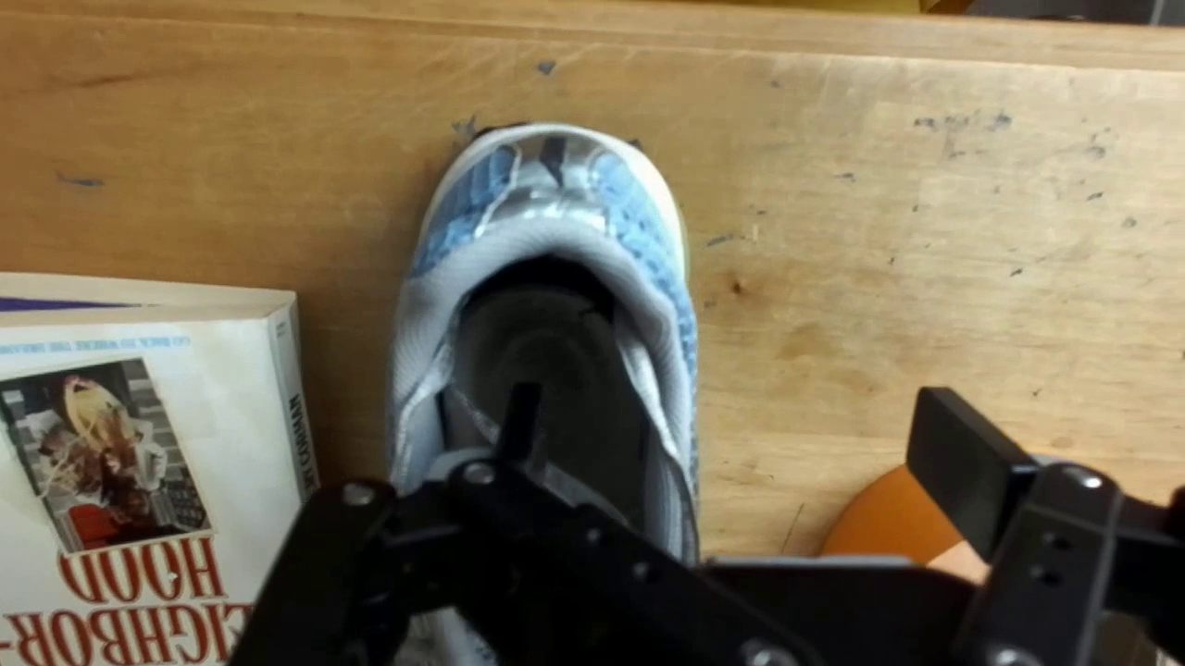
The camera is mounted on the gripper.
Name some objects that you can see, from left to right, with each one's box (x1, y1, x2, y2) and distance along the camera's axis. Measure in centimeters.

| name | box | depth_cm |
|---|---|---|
| white paperback book | [0, 273, 318, 666] | 19.8 |
| orange round object | [822, 465, 987, 581] | 23.5 |

